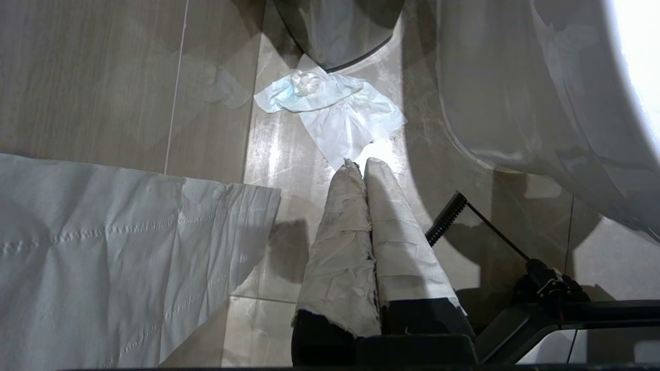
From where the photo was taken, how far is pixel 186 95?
38.9cm

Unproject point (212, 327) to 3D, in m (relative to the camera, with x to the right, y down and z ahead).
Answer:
(-0.205, 0.238, 0.569)

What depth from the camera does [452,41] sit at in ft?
1.87

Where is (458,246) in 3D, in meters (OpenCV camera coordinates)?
(0.244, 0.110, 0.650)

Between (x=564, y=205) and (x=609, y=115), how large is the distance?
1.700 ft

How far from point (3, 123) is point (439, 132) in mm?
610

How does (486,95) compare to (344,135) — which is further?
(344,135)

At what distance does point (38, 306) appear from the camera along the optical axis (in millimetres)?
103

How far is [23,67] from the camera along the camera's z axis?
0.20 meters

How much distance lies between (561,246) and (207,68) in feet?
2.31

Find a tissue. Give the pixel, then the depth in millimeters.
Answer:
(335, 110), 639 millimeters

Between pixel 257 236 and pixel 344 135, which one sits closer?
pixel 257 236

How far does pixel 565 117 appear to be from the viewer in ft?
0.91

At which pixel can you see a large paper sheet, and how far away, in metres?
(119,247), 0.139 metres

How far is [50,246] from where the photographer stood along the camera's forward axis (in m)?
0.10

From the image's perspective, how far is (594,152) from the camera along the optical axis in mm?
249

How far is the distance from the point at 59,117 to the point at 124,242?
0.510ft

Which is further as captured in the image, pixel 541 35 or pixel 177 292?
pixel 541 35

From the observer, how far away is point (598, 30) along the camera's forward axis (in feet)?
0.70
